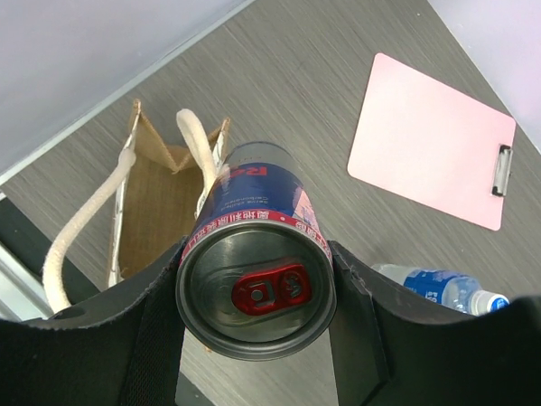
(1) the depth at the spot at pixel (108, 294)? (Unit: inches) Digits only.
Solution: 3.5
(2) What is the depth value of the canvas bag near (152, 210)? (Unit: inches) Digits only.
Solution: 18.0
(3) Which is the far one, the spot at pixel (50, 74) or the spot at pixel (200, 138)?
Solution: spot at pixel (50, 74)
(4) From where this photo was taken, how far away is the spot at pixel (513, 114)? (Unit: inches) Digits only.
Solution: 25.8
(5) Tell me how far into the scene the spot at pixel (540, 137) sits, measured from the camera. (Unit: inches) Digits only.
Solution: 25.6
(6) Checking: how far is the spot at pixel (19, 231) from my camera right now? (Unit: inches) Digits only.
Solution: 16.7
(7) Determine the distance from the spot at pixel (50, 74) to the canvas bag near (152, 210). (Unit: inches) Digits only.
Solution: 7.4
